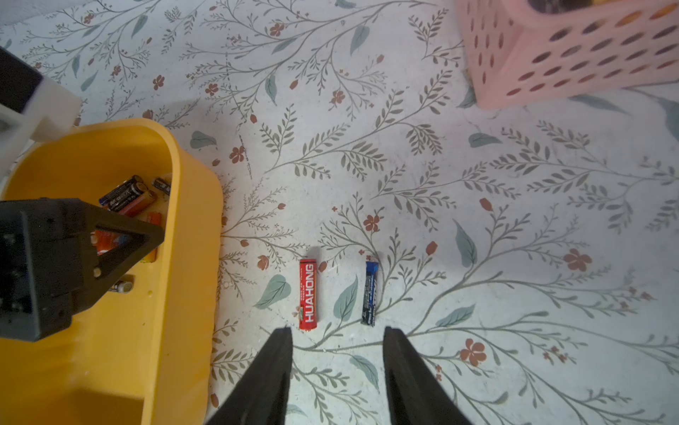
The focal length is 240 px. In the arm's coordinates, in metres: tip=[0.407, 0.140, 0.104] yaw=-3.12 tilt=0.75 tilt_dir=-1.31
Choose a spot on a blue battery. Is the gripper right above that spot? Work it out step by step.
Blue battery: at (369, 292)
Going straight down, the gripper lands at: (361, 313)
Offset right in the image ≈ 0.006 m
Offset up in the image ≈ 0.014 m
Image right, in the arm's axes = (cos(yaw), sin(yaw)) = (cos(-3.12), sin(-3.12)) = (-1.000, -0.022)
Image up, in the arm's axes = (-sin(yaw), cos(yaw)) = (0.022, -1.000)
Move = offset right × image right + offset up × image up = 0.006 × (-1.000, -0.022) + 0.014 × (0.022, -1.000) = (-0.006, -0.014) m
Goal = tip + move = (0.407, 0.140) + (-0.006, -0.014) = (0.401, 0.126) m
Distance to move = √((-0.006)² + (-0.014)²) = 0.015 m
Lined up (within 0.02 m)? 0.015 < 0.02, so yes
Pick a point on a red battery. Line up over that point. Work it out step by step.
Red battery: at (308, 294)
Going straight down, the gripper lands at: (361, 313)
Offset right in the image ≈ -0.039 m
Offset up in the image ≈ 0.012 m
Image right, in the arm's axes = (cos(yaw), sin(yaw)) = (cos(-3.12), sin(-3.12)) = (-1.000, -0.022)
Image up, in the arm's axes = (-sin(yaw), cos(yaw)) = (0.022, -1.000)
Move = offset right × image right + offset up × image up = -0.039 × (-1.000, -0.022) + 0.012 × (0.022, -1.000) = (0.039, -0.011) m
Goal = tip + move = (0.407, 0.140) + (0.039, -0.011) = (0.446, 0.129) m
Distance to move = √(0.039² + (-0.011)²) = 0.041 m
Lined up already (within 0.02 m)? 0.041 ≥ 0.02, so no
